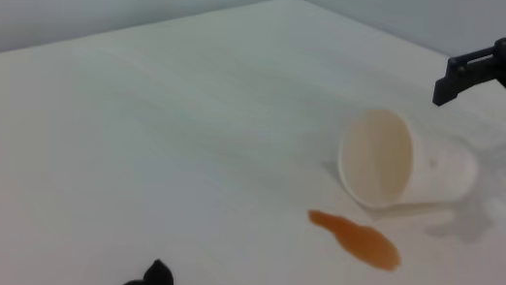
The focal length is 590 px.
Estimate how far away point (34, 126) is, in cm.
41.2
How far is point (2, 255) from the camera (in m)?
0.298
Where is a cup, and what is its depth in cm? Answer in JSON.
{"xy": [395, 161], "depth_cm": 41.6}
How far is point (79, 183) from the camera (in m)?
0.366
